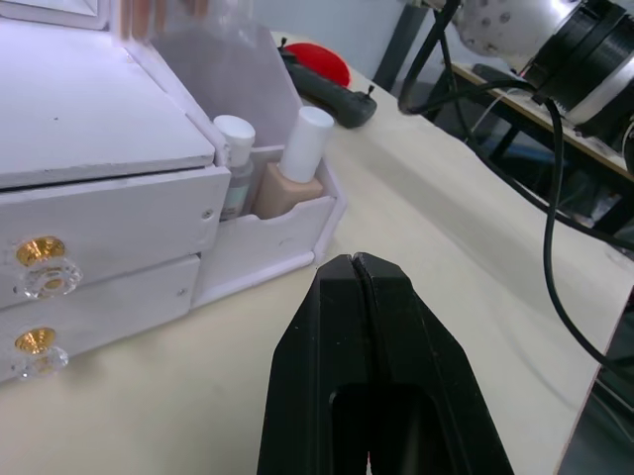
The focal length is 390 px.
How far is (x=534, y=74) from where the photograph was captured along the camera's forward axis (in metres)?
0.270

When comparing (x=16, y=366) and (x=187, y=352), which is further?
(x=187, y=352)

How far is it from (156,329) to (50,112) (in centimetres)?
13.0

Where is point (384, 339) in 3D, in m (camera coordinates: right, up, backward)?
(0.012, -0.017, -0.064)

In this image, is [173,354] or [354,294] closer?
[354,294]

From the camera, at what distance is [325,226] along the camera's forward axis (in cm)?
29.7

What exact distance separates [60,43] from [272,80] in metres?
0.144

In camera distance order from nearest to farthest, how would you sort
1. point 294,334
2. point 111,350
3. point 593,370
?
point 294,334 < point 111,350 < point 593,370

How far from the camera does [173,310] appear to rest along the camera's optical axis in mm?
223

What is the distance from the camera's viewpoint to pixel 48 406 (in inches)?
7.10

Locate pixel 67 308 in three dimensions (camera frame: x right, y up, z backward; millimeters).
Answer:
(-107, -33, -169)

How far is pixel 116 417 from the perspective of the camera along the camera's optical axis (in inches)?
7.36

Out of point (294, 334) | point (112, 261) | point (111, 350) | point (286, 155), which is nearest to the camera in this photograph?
point (294, 334)

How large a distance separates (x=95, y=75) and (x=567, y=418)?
0.377 m

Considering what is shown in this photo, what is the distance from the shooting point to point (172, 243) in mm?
186

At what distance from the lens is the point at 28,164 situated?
0.126 metres

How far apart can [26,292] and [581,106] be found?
1.070 ft

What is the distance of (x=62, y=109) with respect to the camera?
6.13 inches

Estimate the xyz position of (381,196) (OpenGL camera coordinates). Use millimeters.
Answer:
(77, 42, -446)

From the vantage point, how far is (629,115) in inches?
9.72

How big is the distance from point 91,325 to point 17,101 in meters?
0.102

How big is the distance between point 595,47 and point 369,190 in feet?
0.803

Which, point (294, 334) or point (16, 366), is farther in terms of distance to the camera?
point (16, 366)
